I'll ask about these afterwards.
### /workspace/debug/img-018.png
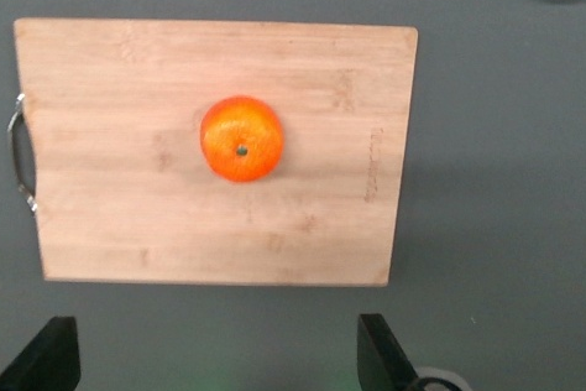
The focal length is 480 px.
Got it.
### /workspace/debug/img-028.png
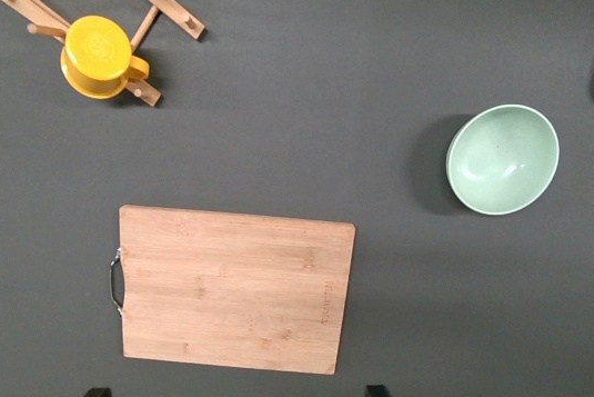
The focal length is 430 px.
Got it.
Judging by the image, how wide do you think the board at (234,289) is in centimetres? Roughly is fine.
33 cm

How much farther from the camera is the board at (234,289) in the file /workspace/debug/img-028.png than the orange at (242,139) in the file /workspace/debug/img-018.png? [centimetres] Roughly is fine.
27 cm

